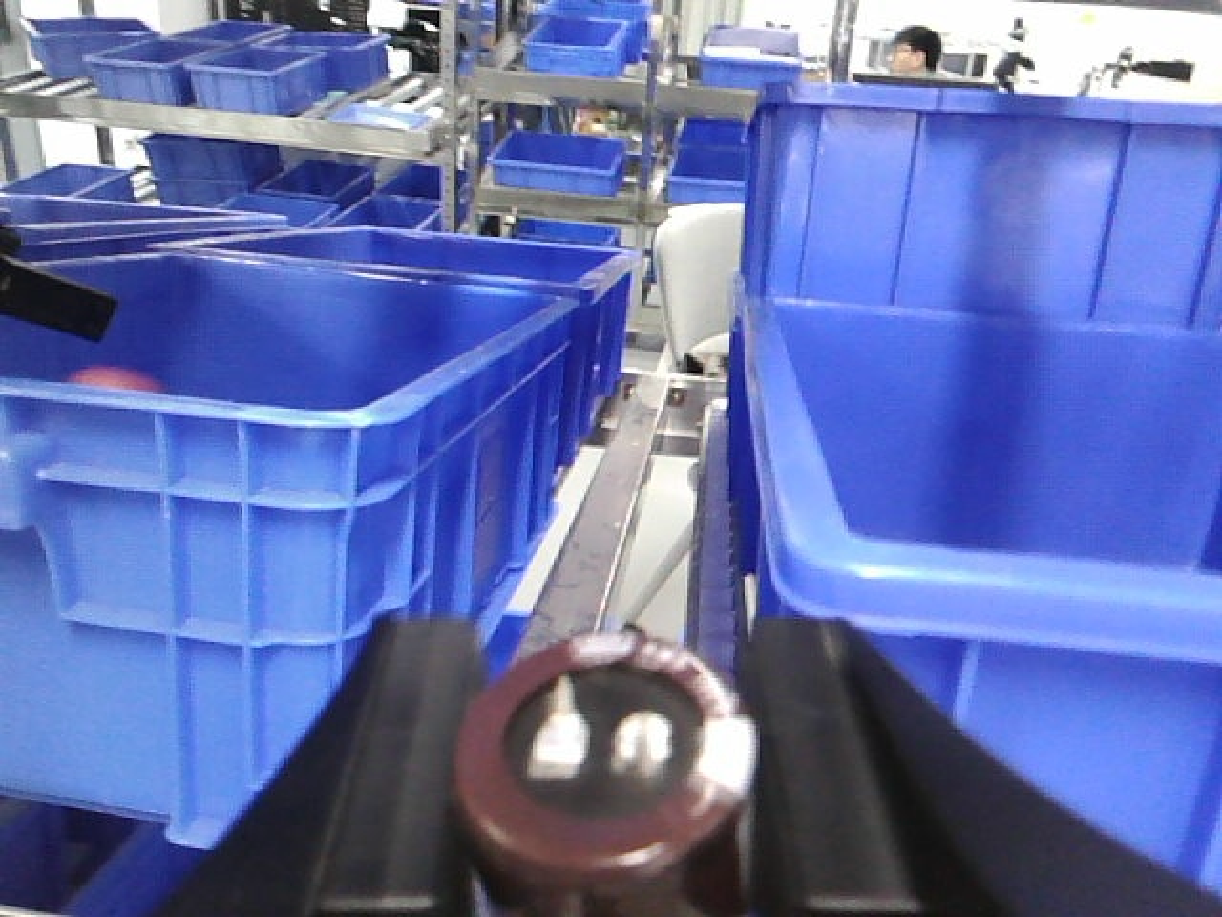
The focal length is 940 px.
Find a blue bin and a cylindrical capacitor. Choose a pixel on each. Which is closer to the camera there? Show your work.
Blue bin: at (337, 467), depth ~ 30.8 cm
Cylindrical capacitor: at (604, 765), depth ~ 8.3 cm
Comparison: 8.3 < 30.8
Closer: cylindrical capacitor
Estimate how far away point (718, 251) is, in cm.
168.2
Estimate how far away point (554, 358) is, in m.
0.637
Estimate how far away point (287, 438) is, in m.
0.303
